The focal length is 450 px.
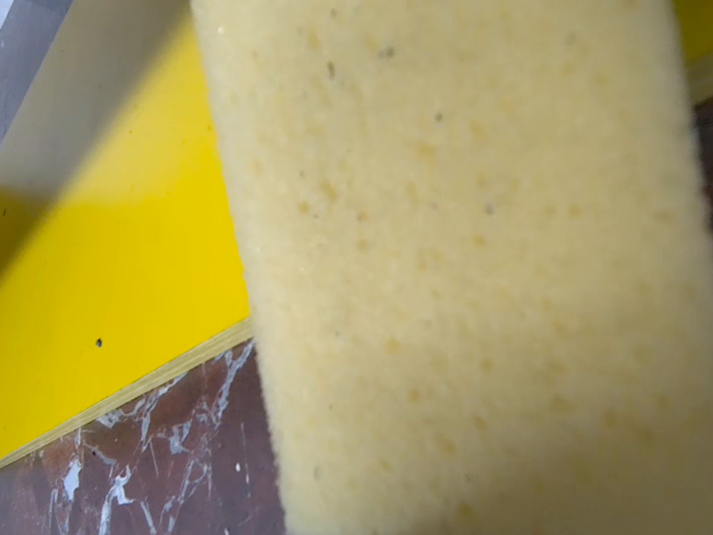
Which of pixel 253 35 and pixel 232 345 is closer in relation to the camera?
pixel 253 35

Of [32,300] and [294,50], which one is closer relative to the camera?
[294,50]

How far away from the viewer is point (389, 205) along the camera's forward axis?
0.071m

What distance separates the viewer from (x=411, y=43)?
0.069 metres

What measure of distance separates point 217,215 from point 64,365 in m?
0.124

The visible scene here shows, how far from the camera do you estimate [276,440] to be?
0.086m

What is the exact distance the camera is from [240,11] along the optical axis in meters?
0.086

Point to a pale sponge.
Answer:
(470, 243)

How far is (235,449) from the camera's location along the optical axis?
13.5 centimetres

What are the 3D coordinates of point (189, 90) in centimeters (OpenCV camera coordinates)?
(-5.4, -5.4, 14.9)

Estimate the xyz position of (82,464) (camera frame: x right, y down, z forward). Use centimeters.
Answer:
(-12.4, 8.3, 20.9)

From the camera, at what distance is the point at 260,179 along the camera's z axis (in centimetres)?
8.5

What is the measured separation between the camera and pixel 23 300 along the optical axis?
250mm

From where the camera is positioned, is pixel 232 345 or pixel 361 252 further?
pixel 232 345

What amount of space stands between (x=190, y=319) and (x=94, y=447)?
0.357ft

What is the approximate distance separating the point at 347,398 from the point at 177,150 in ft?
0.361

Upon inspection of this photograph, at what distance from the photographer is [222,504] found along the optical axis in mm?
137
